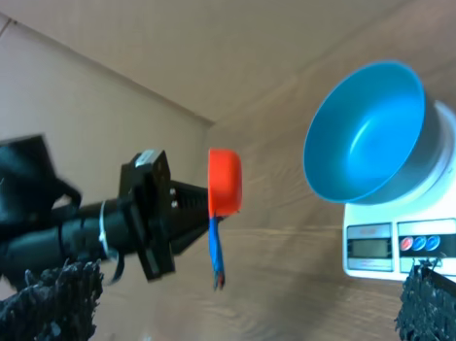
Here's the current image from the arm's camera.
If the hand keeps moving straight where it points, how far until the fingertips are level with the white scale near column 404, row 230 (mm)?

213 millimeters

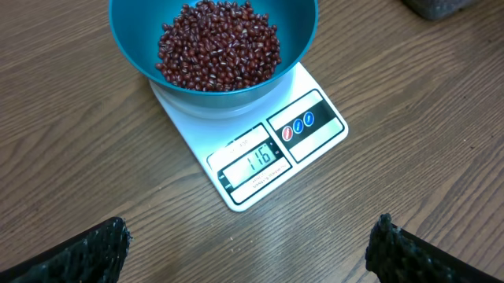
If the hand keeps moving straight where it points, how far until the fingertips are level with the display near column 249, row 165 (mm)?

146 millimeters

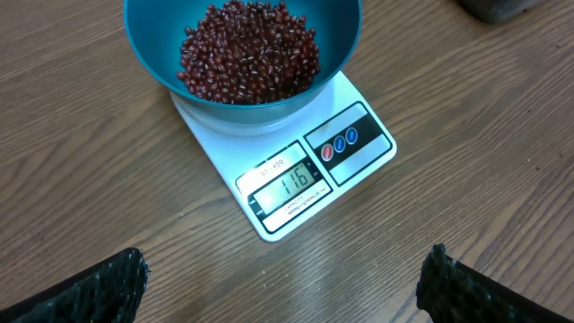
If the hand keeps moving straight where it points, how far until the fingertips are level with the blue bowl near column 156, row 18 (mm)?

182 millimeters

